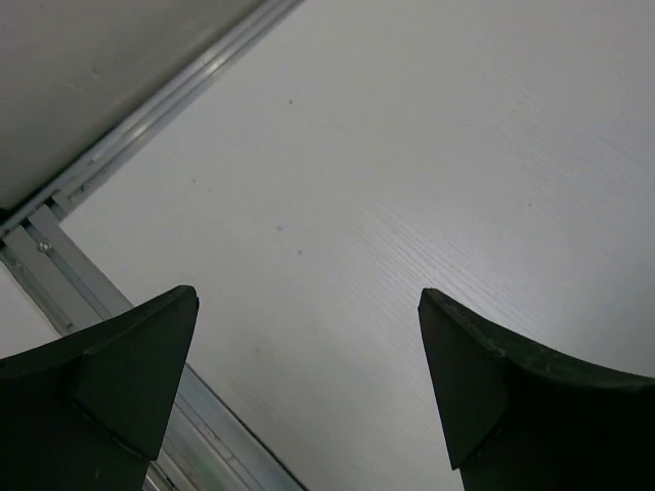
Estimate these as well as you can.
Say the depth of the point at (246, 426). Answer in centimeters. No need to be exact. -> 31 cm
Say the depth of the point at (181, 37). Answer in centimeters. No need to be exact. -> 40 cm
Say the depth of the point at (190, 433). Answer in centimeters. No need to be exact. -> 31 cm
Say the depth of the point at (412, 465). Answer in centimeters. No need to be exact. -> 30 cm
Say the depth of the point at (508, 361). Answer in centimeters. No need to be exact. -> 8 cm
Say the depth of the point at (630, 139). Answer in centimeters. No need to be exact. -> 35 cm
